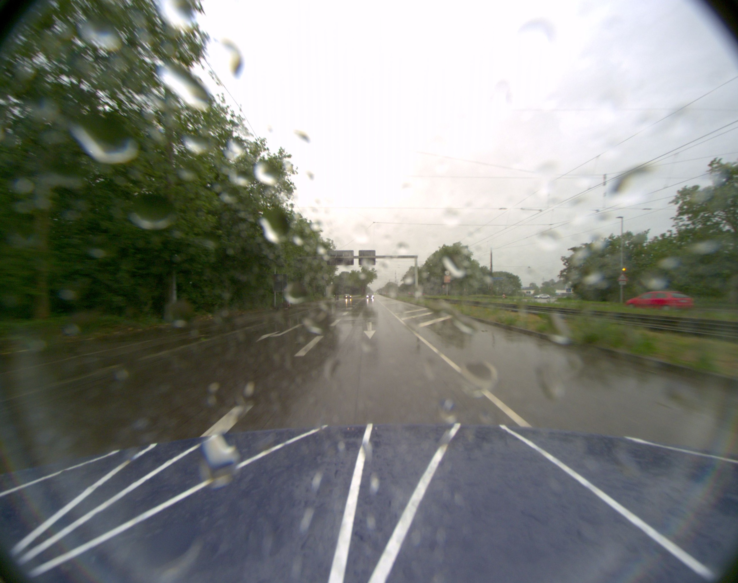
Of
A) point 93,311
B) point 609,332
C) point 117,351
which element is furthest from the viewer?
point 93,311

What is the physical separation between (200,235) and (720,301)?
45.5 meters

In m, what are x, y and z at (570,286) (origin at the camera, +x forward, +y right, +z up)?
(55.32, 42.78, 1.73)

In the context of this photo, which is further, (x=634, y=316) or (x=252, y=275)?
(x=252, y=275)

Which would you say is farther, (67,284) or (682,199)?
(682,199)

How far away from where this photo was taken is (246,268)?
18.2 metres

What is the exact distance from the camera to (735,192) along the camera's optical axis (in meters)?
20.8

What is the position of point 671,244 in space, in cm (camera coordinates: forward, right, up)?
(2635, 3059, 503)

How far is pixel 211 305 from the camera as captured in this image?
16.2 m

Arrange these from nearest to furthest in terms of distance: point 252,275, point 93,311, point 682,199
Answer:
point 93,311
point 252,275
point 682,199

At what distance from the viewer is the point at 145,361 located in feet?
21.2

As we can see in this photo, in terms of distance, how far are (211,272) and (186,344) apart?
7.68m

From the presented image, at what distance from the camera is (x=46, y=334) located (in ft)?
24.2

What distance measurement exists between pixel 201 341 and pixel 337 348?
4965mm

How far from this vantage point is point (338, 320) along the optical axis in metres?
15.4

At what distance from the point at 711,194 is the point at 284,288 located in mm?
39293

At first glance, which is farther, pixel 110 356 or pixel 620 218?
pixel 620 218

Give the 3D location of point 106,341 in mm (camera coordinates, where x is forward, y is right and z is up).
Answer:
(8636, -8787, -1578)

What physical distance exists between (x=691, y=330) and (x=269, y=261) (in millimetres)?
20958

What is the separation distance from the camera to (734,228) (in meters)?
23.3

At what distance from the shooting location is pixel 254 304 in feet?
74.1

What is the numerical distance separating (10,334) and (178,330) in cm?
455

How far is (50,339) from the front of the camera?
7.45 metres
